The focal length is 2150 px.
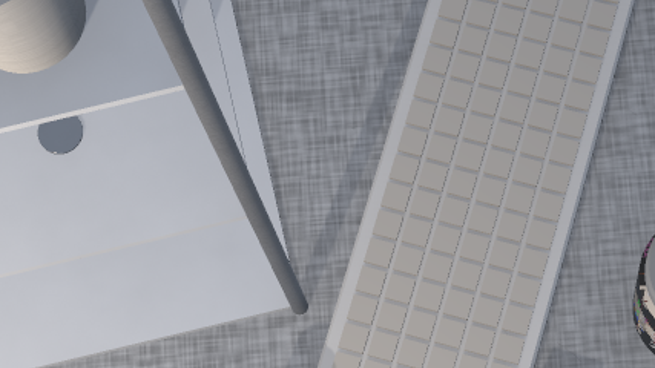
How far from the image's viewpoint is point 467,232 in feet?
4.442

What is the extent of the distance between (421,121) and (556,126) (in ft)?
0.283

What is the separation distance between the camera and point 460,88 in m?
1.378

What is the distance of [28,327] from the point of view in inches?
54.00

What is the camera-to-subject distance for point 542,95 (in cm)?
137.2

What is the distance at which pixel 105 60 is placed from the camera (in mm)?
955

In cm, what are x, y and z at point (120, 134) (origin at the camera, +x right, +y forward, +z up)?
(-11.2, 117.3, 2.7)

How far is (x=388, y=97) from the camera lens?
1399 mm

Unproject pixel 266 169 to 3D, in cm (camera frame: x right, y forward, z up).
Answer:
(-3.9, 138.7, 0.9)

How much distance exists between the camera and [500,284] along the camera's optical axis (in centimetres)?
133.9

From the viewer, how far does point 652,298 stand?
4.064 ft
